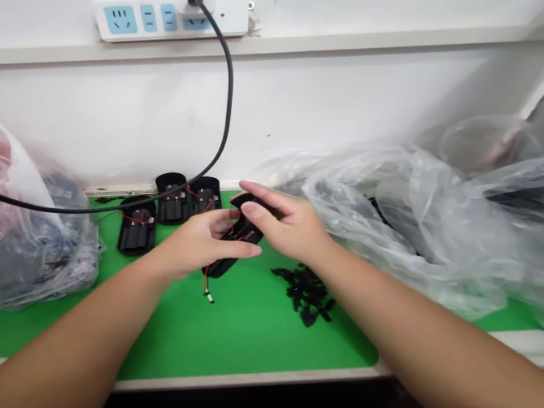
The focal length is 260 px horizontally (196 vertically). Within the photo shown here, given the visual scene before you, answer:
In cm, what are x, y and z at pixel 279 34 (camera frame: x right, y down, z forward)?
(1.3, -30.0, 32.0)

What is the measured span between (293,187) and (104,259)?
35.7cm

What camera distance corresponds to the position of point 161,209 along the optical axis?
0.44m

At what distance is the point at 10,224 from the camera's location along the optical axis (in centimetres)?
24.1

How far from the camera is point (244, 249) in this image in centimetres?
28.6

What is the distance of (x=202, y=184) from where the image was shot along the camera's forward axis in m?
0.49

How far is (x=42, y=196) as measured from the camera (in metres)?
0.24

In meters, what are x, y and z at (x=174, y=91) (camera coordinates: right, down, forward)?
(-0.148, -0.230, 0.351)

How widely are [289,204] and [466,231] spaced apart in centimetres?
23.8

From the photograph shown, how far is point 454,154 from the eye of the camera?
0.54 m

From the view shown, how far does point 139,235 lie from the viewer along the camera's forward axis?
0.38 metres

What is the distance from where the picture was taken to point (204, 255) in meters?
0.26

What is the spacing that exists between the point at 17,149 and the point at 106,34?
0.695 ft

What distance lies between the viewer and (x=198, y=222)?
0.971ft

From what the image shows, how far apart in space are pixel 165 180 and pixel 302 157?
26.7 centimetres

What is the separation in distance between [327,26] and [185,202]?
41.5 cm

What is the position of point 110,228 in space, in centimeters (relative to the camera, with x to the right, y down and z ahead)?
(-28.1, 6.0, 41.0)
